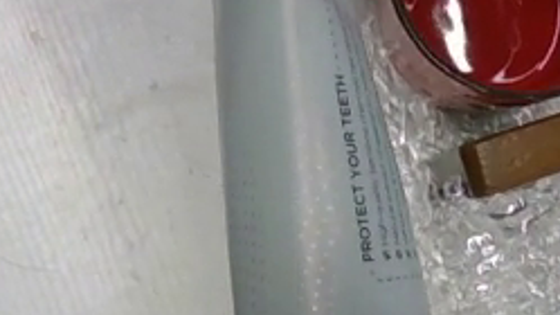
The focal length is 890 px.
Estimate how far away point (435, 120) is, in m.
0.370
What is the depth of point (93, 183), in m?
0.366
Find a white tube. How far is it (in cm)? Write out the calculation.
Location: (331, 302)
Edges: (223, 154), (385, 132)
Span in pixels = sqrt((385 - 223)^2 + (154 - 132)^2) = 163 px
Physical span: about 2.3 cm
Depth = focal length * physical span / span in pixels = 890 * 2.3 / 163 = 12.6 cm
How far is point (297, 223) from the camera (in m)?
0.119
